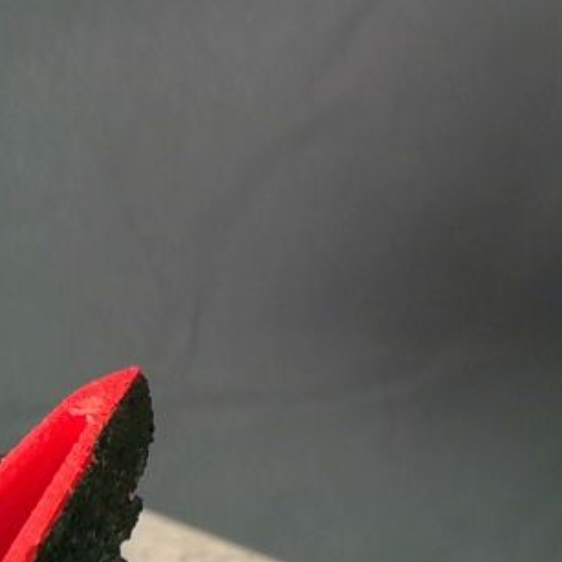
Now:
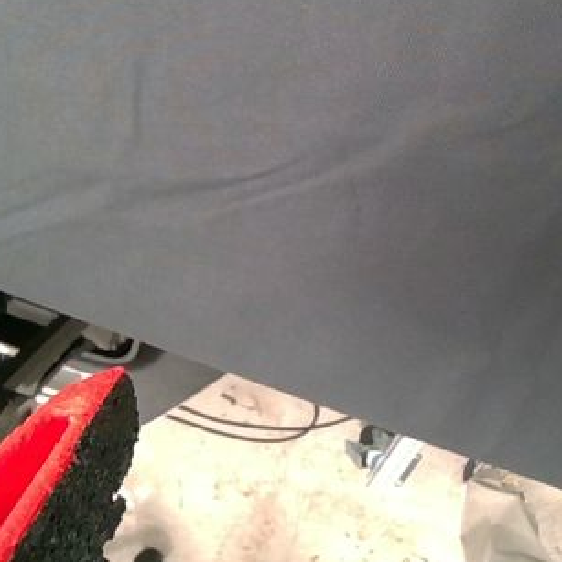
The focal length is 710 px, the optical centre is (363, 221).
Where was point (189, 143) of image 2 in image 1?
[241, 359]
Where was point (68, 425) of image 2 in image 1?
on the gripper
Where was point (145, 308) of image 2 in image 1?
[183, 496]
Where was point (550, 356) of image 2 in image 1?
[561, 555]
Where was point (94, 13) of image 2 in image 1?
[164, 247]
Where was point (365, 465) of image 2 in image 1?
hidden
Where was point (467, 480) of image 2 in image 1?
out of view
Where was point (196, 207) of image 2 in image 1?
[242, 413]
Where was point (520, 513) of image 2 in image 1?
out of view
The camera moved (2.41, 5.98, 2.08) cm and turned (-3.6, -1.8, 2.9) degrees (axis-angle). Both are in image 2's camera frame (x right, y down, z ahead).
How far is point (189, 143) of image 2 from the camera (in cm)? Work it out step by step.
Match in image 1: (241, 359)
Lens distortion: small
With the camera's turn undone = (241, 359) rotated by (3.6, 1.8, -2.9) degrees = (271, 318)
Disparity in y = 318 - 143 = 175 px
Pixels from centre = 318 - 221 = 97 px
Depth = (focal length * move down - pixels from centre * move ahead) / disparity = (710 * 5.98 - 97 * 2.08) / 175 = (4245.8 - 201.76) / 175 = 4044.04 / 175 = 23.1 cm
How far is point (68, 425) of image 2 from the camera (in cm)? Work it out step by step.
Match in image 1: it moves with the camera, so can't triangulate
Estimated depth ≈ 8.3 cm
